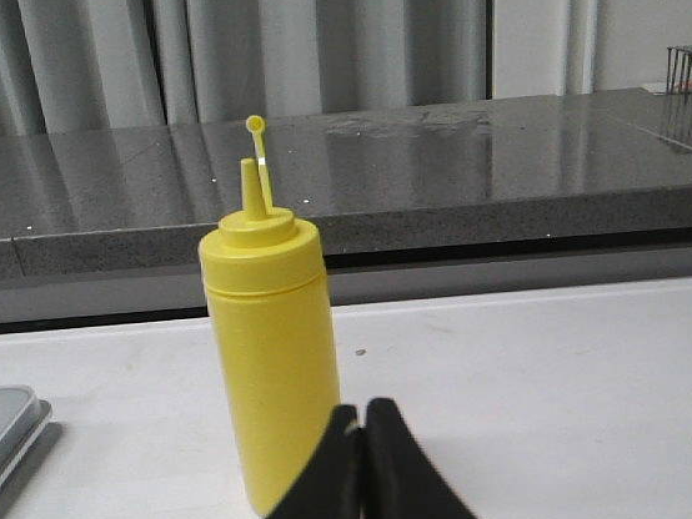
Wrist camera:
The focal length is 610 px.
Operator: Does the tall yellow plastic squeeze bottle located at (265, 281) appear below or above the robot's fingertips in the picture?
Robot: Above
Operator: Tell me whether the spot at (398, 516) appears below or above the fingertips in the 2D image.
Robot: Below
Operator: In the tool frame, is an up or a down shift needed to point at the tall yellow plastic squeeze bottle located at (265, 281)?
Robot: Down
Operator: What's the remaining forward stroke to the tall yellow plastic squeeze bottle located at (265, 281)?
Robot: 6.8 in
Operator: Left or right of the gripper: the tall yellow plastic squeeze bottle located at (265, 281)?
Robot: Left
